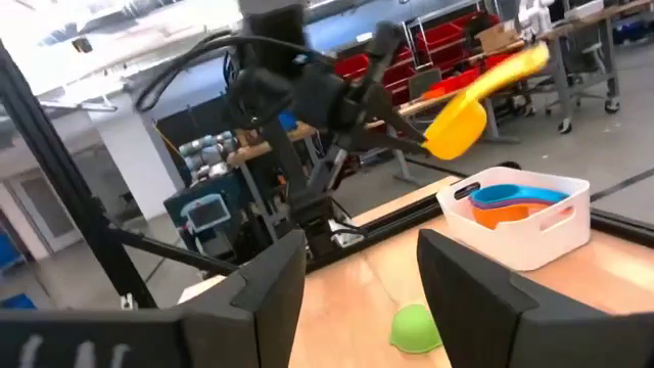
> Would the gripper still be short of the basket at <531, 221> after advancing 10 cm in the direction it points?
Yep.
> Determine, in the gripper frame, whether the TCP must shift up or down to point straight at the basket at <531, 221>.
Down.
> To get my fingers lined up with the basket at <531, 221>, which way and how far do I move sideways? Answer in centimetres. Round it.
Right by 24 cm.
